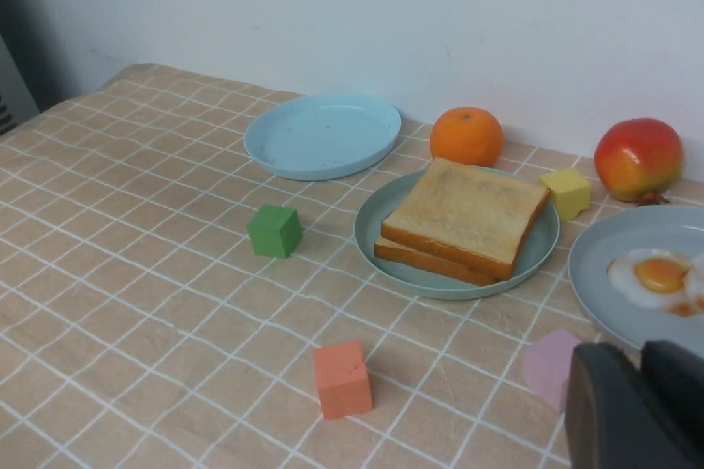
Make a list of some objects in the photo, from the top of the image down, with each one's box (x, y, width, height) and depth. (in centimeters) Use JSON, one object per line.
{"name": "light blue plate", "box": [244, 94, 157, 87], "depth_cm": 72.1}
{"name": "orange fruit", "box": [430, 107, 75, 60], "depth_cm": 60.1}
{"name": "red apple", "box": [594, 118, 90, 87], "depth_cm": 52.5}
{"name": "toast bread slice", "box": [381, 158, 170, 121], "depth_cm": 50.6}
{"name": "yellow block", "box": [539, 167, 52, 54], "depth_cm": 53.9}
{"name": "gray-green plate", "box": [354, 171, 206, 129], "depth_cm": 52.9}
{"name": "green block", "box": [247, 205, 56, 54], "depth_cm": 53.5}
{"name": "toast bread slice", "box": [374, 236, 124, 50], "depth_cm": 52.8}
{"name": "fried egg", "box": [607, 249, 85, 67], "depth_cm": 47.6}
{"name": "pink block", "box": [523, 330, 58, 82], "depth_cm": 39.2}
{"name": "orange block", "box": [313, 339, 60, 80], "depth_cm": 39.3}

